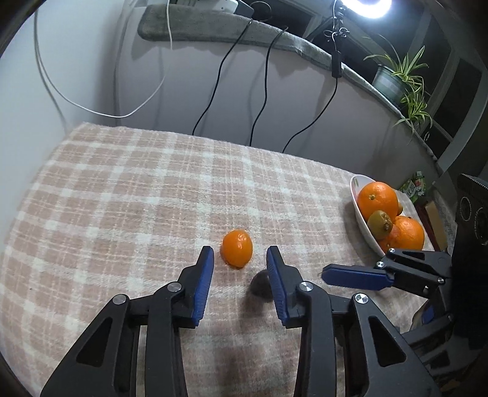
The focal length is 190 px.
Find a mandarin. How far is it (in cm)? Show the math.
Location: (237, 249)
Opposite edges: (236, 229), (236, 268)
Apparent span = 268 - 229 = 39 px
True span ≈ 3.1 cm
Distance = focal length × true span / apparent span = 190 × 3.1 / 39 = 15.1 cm
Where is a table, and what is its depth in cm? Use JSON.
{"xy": [122, 189], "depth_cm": 15.3}
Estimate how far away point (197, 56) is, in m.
0.281
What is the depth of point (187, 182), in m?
0.184
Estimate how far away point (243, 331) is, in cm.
11.3
